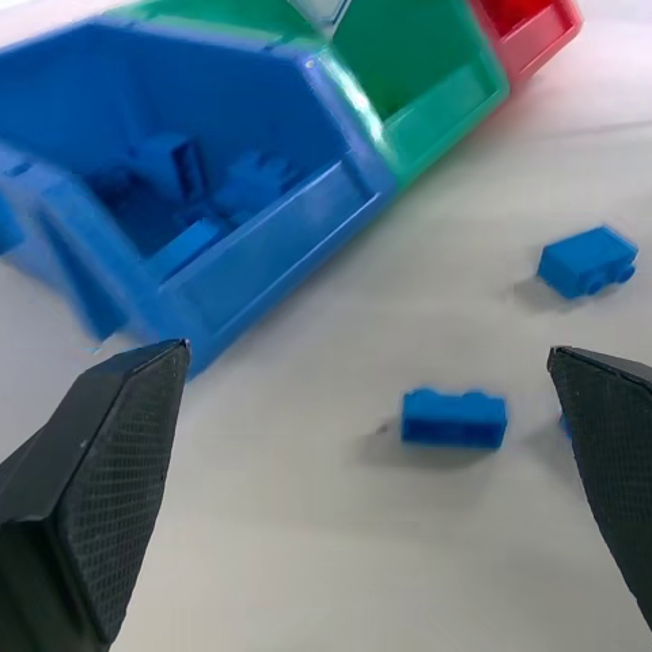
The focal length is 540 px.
**Length of the blue block at pixel (591,261)? Tell me briefly.**
Maybe 3.7 centimetres.

**the blue block at pixel (591,261) how wide
Answer in a sentence.**
It's about 2.5 centimetres across.

**Which is closest to the camera between the red block at pixel (527,30) and the blue bin? Tell me briefly.**
The blue bin.

